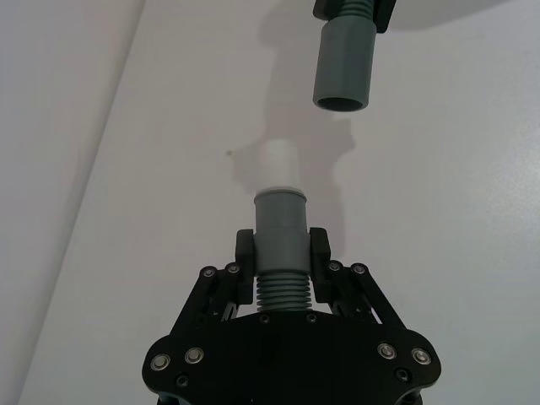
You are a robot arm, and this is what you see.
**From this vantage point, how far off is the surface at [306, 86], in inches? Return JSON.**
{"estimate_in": 11.6}

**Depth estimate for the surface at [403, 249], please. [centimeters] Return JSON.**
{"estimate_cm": 22.2}

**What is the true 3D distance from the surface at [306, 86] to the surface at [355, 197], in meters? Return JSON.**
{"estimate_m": 0.116}

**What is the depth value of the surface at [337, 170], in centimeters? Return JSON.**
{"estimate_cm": 25.5}

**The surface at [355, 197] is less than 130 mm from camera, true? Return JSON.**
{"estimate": false}

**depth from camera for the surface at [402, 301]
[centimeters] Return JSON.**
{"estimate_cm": 20.8}

